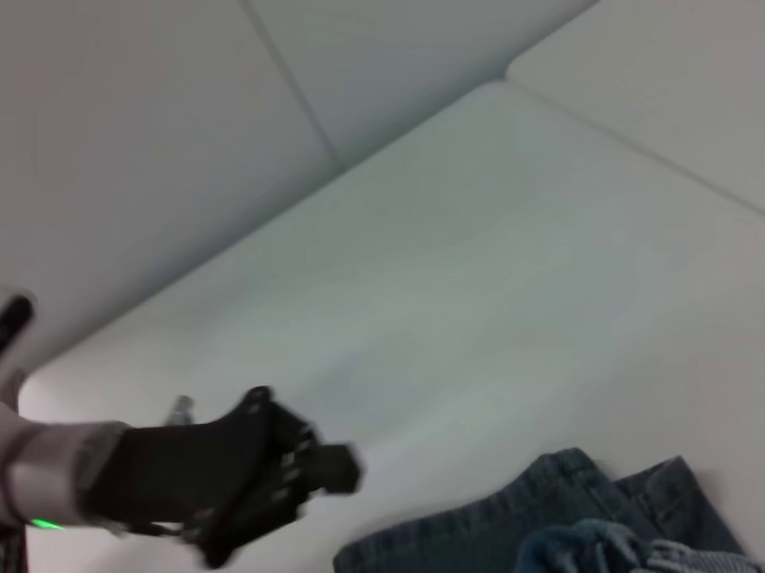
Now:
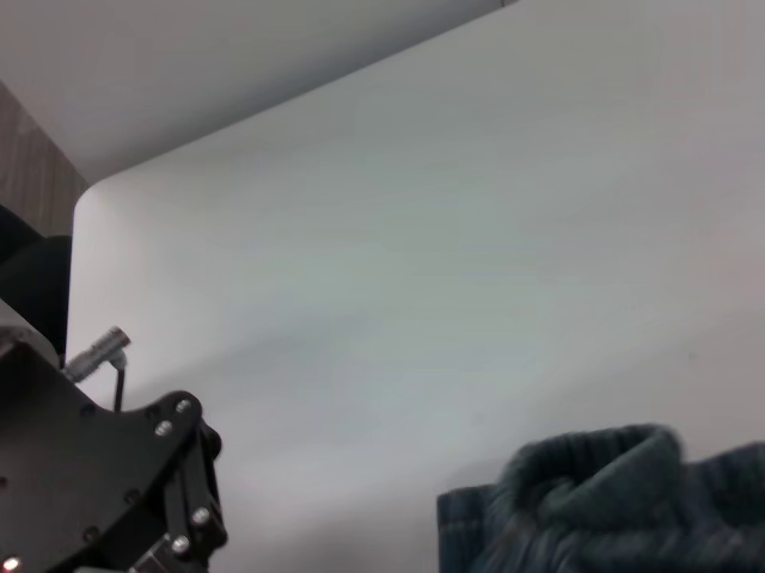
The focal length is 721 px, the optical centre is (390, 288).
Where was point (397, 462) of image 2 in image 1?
[303, 539]
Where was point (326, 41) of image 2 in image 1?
[211, 221]
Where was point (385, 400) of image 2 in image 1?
hidden
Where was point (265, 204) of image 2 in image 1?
[178, 362]
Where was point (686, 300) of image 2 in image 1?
[493, 366]
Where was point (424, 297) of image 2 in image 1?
[310, 407]
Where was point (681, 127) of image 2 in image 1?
[477, 240]
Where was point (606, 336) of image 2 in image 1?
[442, 405]
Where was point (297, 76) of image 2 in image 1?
[191, 253]
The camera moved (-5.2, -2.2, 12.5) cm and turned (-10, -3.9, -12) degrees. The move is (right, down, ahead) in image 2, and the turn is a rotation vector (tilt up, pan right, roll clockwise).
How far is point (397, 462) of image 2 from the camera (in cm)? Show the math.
Same point in image 1: (303, 539)
Lens distortion: small
Without the rotation = (303, 539) rotated by (10, 3.9, 12) degrees = (320, 387)
Disparity in x = 320 − 397 = -77 px
Pixels from centre = 320 − 390 = -70 px
Depth = (focal length × move right − pixels from centre × move ahead) ÷ disparity = (721 × (-5.2) − (-70) × 12.5) ÷ (-77) = (-3749.2 − (-875)) ÷ (-77) = -2874.2 ÷ (-77) = 37.3 cm
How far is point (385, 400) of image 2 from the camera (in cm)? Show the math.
Same point in image 1: hidden, so can't triangulate
Depth by eye ≈ 39.8 cm
